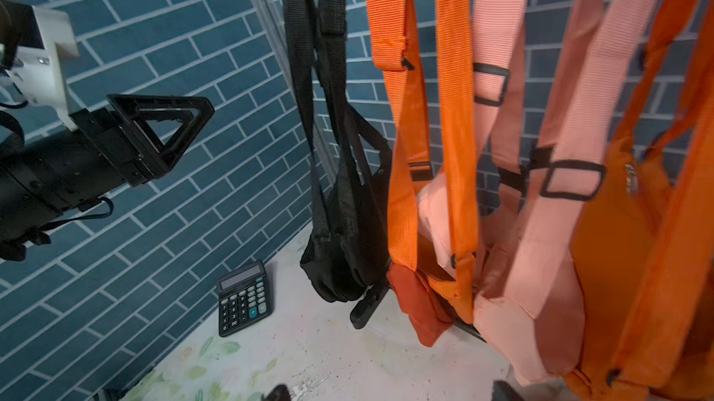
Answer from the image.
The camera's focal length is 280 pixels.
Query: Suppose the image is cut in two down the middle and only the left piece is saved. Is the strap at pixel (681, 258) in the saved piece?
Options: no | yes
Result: no
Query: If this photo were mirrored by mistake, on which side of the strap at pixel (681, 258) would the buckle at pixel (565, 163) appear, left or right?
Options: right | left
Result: right
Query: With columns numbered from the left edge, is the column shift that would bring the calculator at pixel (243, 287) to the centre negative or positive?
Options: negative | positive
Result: positive
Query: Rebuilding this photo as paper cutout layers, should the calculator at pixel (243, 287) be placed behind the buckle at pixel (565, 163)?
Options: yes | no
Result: yes
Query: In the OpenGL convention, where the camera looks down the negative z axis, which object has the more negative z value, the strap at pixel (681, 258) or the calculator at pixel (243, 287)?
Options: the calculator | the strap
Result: the calculator
